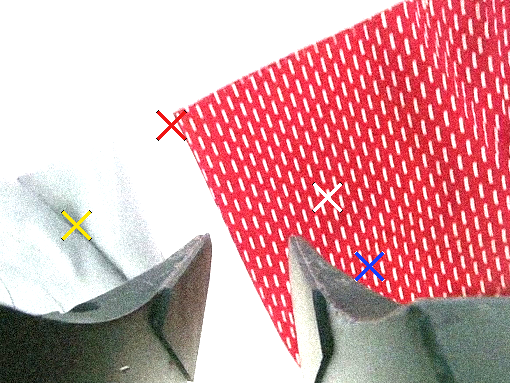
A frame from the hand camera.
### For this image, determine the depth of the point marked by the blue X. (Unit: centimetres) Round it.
28 cm

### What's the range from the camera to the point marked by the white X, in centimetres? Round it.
28 cm

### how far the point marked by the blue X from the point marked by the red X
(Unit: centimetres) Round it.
21 cm

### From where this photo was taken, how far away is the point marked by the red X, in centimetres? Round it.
31 cm

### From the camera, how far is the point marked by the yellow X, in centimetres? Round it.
29 cm

